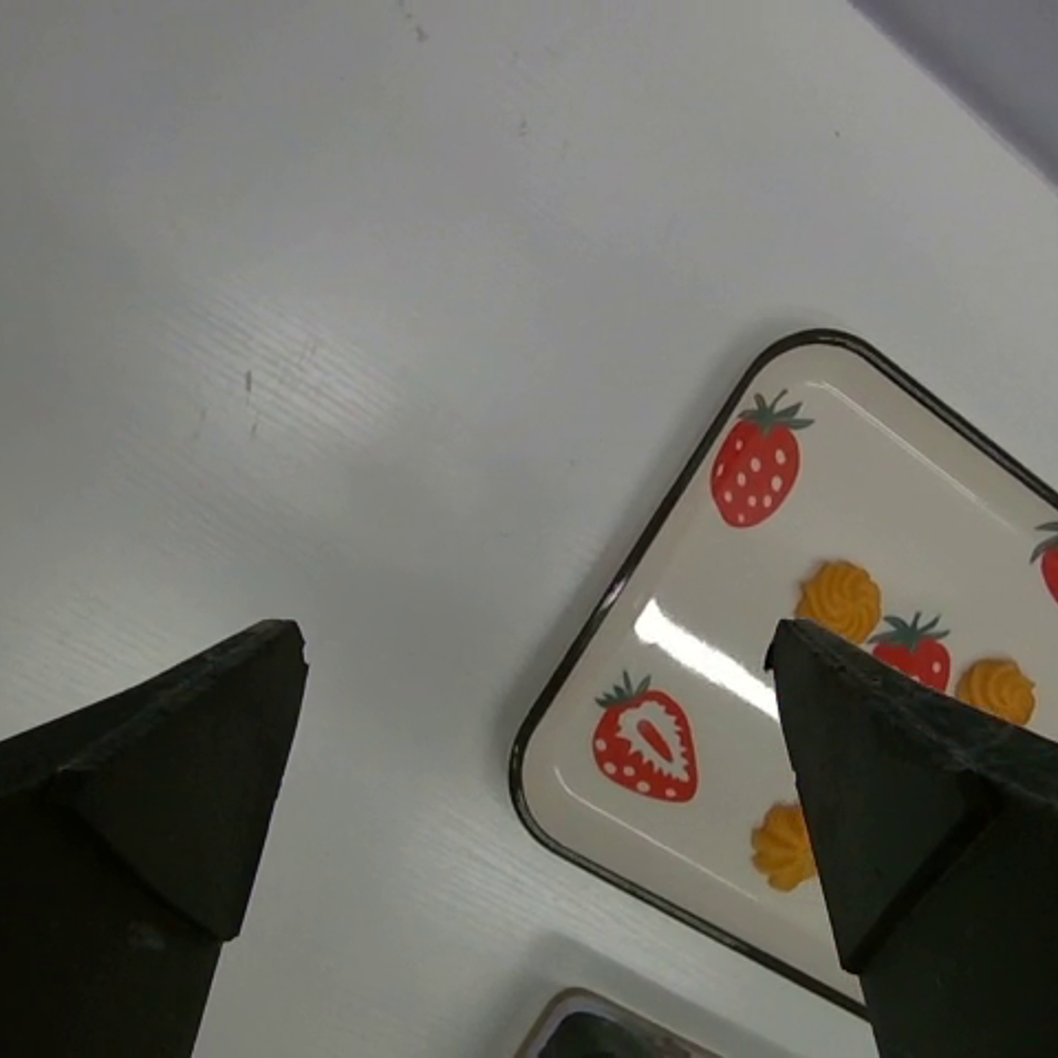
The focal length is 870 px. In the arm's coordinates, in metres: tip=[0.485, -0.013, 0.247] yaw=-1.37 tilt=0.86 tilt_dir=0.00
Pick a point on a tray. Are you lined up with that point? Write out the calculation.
Tray: pixel (840, 501)
Spot straight below the gripper: (438, 554)
Error right in the picture ≈ 0.186 m
Error up in the picture ≈ 0.021 m
Picture right, in the arm's axes = (cos(yaw), sin(yaw)) = (cos(-1.37), sin(-1.37)) = (0.199, -0.980)
Picture up, in the arm's axes = (-sin(yaw), cos(yaw)) = (0.980, 0.199)
Move = error right · picture right + error up · picture up = 0.186 · (0.199, -0.980) + 0.021 · (0.980, 0.199) = (0.058, -0.178) m
Goal = tip + move = (0.485, -0.013) + (0.058, -0.178) = (0.543, -0.191) m
Length of the move = √(0.058² + (-0.178)²) = 0.187 m
Lined up (within 0.02 m)? 0.187 ≥ 0.02, so no
